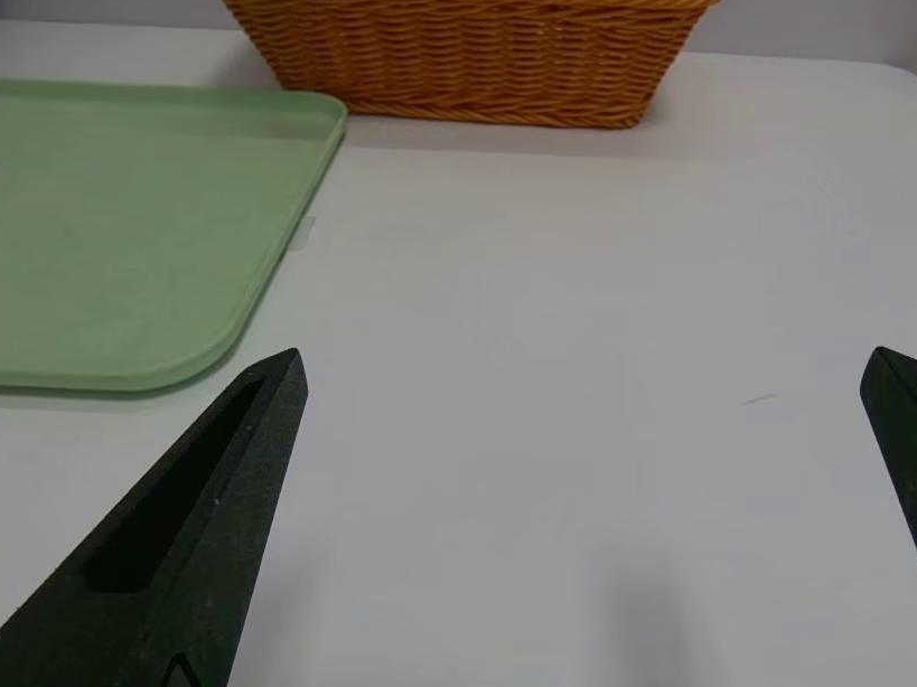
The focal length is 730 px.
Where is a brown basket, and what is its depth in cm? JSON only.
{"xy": [554, 60], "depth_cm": 41.5}
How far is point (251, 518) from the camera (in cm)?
9.5
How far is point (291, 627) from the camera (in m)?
0.20
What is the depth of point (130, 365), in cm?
27.3
